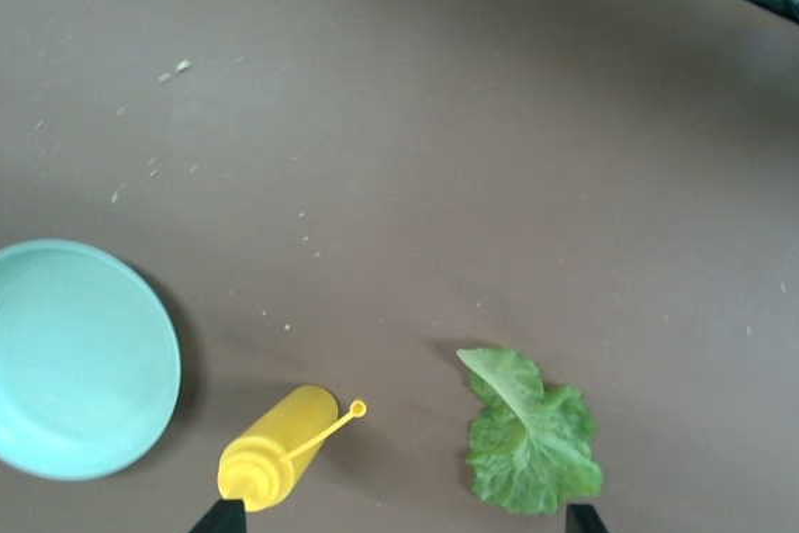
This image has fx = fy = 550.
Moving the leaf horizontally to reach the yellow bottle: right or left?
(1) right (2) left
2
Taking the plate near (85, 339) as the reference point, is the leaf to the right or to the left in the picture?
(1) right (2) left
1
With the plate near (85, 339) as the reference, is the yellow bottle down or up on screen?
(1) up (2) down
2
The plate near (85, 339) remains still. In the picture, must the leaf travel down or up to get to it?
(1) up (2) down
1
If the gripper moves 10 cm straight forward, do its fingertips undershoot the position level with the leaf?
(1) No (2) Yes
2
